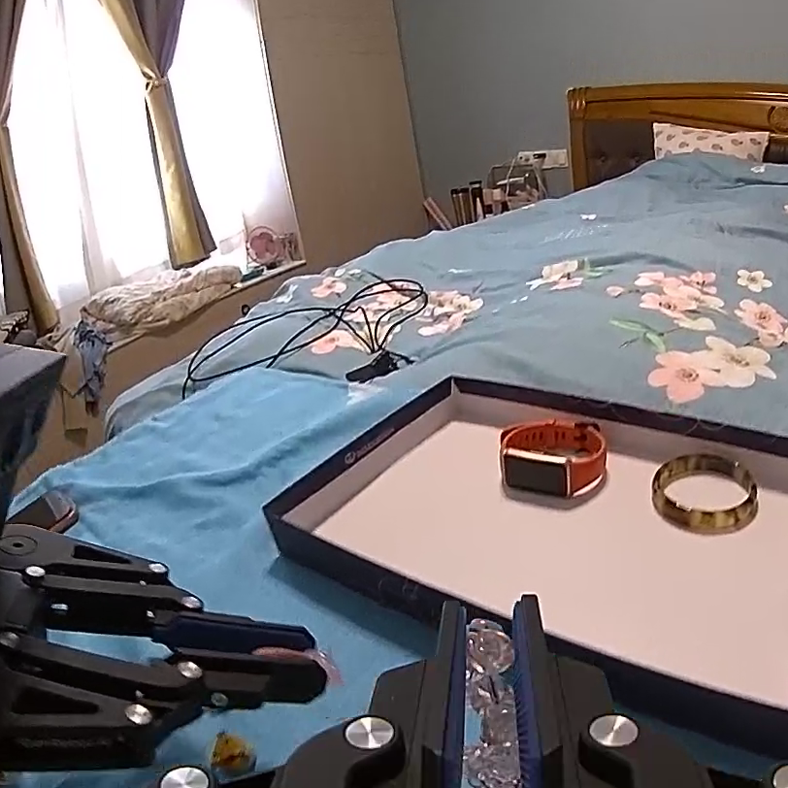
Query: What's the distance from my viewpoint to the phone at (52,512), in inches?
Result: 16 inches
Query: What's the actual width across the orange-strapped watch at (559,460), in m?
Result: 0.06 metres
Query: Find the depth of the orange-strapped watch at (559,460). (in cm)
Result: 34 centimetres
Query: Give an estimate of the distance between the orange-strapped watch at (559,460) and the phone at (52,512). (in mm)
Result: 409 millimetres
